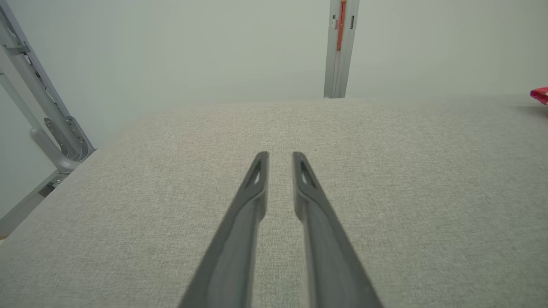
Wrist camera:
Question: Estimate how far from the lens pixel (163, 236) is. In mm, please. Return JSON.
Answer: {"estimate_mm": 201}

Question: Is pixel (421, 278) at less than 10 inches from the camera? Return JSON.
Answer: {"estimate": true}

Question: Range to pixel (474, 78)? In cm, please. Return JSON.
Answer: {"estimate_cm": 71.5}

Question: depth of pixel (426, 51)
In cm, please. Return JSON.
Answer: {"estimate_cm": 66.6}

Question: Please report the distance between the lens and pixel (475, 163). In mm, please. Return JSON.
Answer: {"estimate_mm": 250}

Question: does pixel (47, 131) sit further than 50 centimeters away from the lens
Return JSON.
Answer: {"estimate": true}

